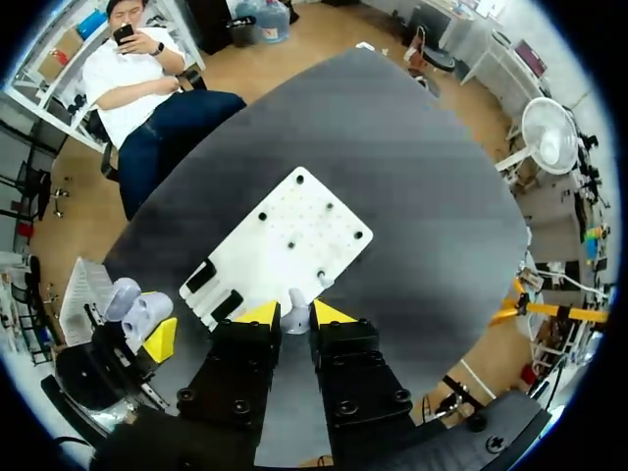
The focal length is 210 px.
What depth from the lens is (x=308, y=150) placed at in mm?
329

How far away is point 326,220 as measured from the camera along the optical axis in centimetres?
30.8

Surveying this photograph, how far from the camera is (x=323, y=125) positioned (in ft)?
1.10

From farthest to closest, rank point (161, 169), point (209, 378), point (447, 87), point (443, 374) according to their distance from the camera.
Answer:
point (447, 87)
point (161, 169)
point (443, 374)
point (209, 378)

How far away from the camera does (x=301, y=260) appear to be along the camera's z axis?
302 mm

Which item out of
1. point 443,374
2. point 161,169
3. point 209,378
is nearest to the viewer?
point 209,378

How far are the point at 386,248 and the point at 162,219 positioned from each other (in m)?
0.39

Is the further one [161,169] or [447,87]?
[447,87]

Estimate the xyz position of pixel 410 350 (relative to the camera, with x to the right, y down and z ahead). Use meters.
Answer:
(0.191, 0.216, 0.285)

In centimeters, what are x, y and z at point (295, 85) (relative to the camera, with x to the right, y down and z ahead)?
(-1.3, -28.9, 34.8)

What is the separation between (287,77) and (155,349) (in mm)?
1581

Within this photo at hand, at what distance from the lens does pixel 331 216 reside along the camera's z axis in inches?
12.15

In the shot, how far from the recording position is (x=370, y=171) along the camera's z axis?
0.32 m

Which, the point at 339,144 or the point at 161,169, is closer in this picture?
the point at 339,144

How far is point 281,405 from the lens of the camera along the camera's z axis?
0.903ft

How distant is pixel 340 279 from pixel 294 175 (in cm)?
17.4

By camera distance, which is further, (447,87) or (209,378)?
(447,87)

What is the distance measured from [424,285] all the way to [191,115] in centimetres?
86.0

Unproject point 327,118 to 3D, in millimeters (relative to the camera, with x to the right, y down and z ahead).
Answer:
(45, -200, 337)

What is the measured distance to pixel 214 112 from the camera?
614 millimetres

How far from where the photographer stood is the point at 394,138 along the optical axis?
329mm

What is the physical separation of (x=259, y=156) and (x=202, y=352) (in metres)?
0.36

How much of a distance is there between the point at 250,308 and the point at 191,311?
113 millimetres
